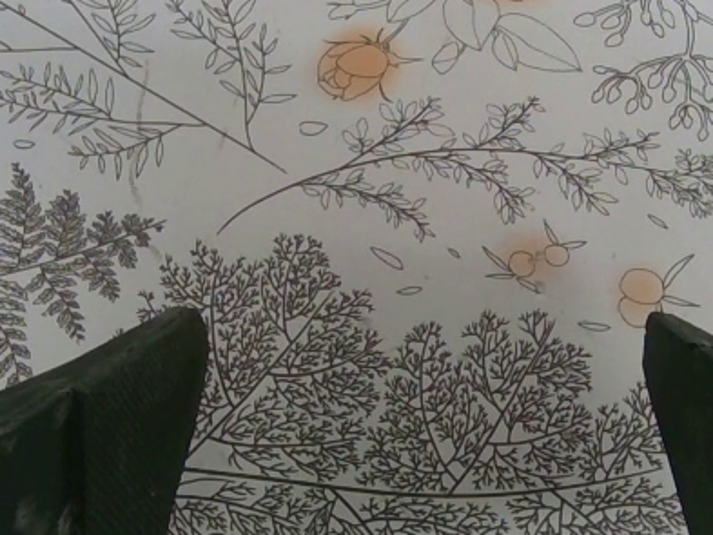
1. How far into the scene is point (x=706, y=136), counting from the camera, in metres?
About 0.18 metres from the camera.
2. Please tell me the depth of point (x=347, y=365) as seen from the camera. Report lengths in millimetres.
I'd estimate 170 millimetres.
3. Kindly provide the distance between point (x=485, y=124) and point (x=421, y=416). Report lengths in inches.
Looks like 3 inches.
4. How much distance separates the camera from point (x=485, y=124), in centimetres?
Roughly 18 centimetres.
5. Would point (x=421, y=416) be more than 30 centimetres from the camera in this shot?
no
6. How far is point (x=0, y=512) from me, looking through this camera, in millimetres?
About 83 millimetres.
